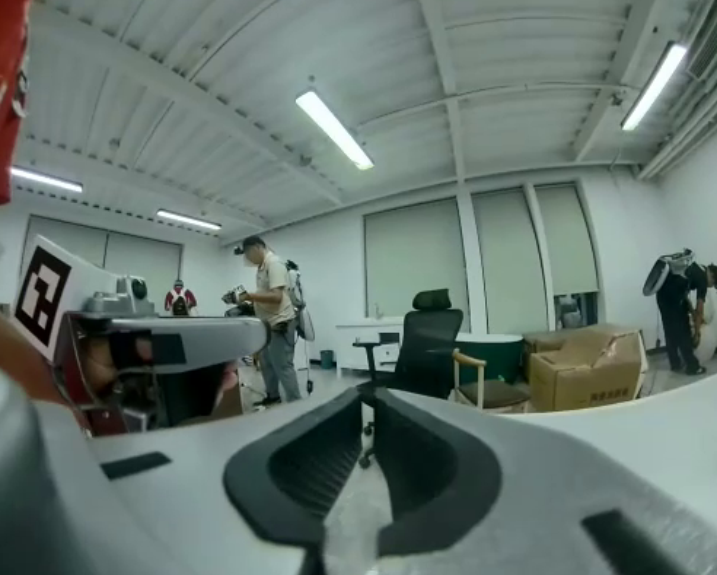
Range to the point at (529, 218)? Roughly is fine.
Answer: 2.50 metres
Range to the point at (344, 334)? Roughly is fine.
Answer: 3.01 metres
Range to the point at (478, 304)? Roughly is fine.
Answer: 2.72 metres
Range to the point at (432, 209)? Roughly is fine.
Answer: 3.24 metres
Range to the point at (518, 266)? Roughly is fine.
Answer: 2.56 metres
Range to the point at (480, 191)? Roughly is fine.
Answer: 2.83 metres
